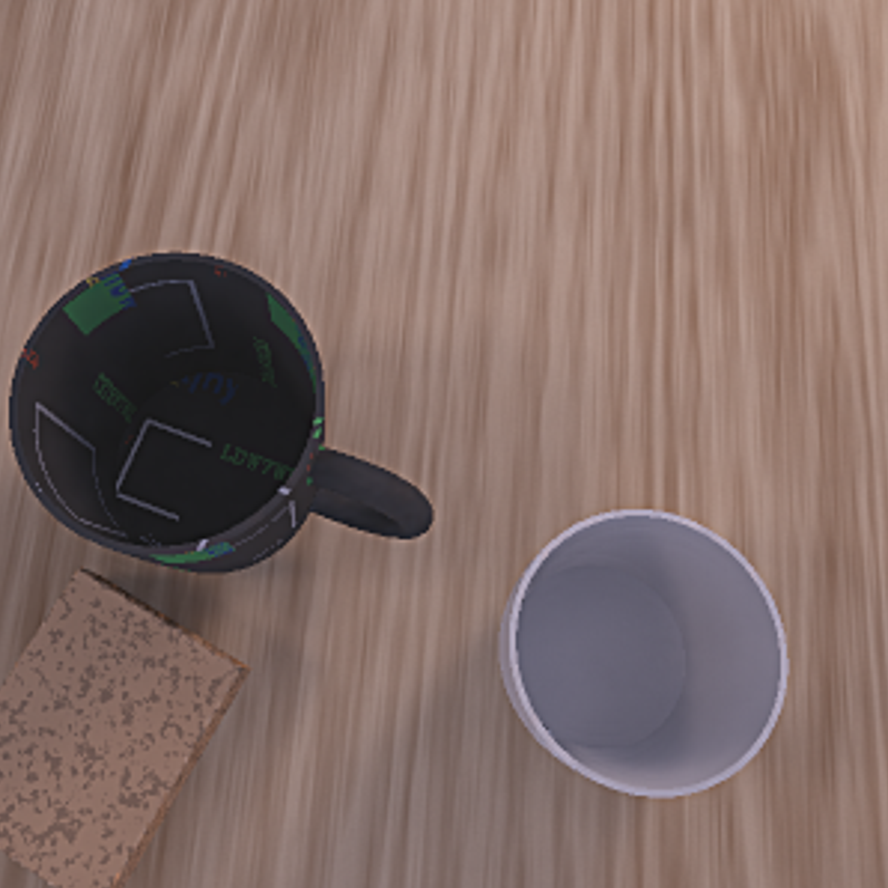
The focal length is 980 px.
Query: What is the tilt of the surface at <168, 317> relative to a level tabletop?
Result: 87 deg
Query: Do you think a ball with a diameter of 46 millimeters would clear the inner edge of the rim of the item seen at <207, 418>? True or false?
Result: true
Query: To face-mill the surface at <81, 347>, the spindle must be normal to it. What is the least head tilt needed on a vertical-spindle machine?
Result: 87 deg
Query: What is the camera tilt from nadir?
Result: 14 deg
